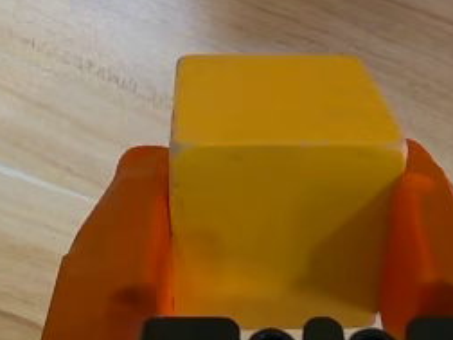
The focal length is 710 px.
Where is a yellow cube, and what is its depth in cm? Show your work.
Pixel: (288, 146)
Edges: (171, 191), (390, 191)
Size in the image = 390 - 171 = 219 px
Physical size ≈ 3.8 cm
Distance = focal length * physical size / size in the image = 710 * 3.8 / 219 = 12.3 cm
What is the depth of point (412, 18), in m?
0.201
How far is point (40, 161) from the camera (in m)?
0.226
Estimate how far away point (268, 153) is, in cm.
11.8
